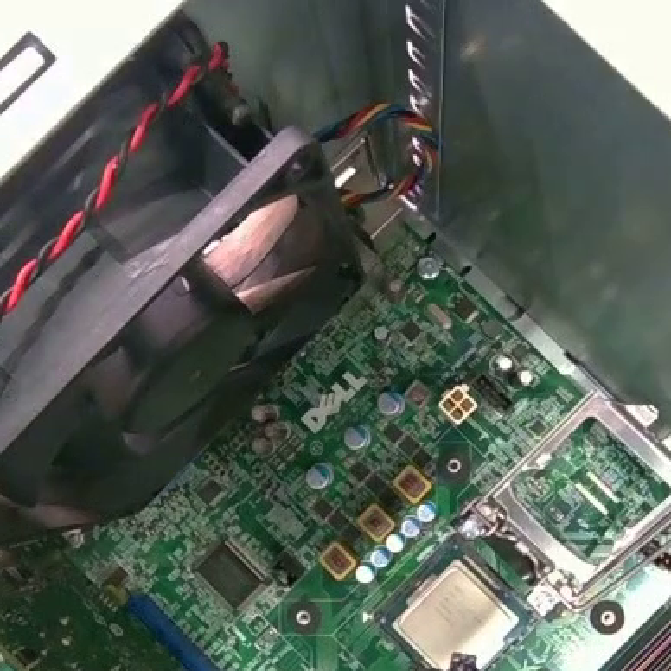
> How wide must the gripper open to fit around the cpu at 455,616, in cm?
3.5
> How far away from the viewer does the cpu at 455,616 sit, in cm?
23.5
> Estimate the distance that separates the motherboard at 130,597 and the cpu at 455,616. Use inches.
4.5
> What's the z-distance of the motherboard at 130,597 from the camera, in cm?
23.7
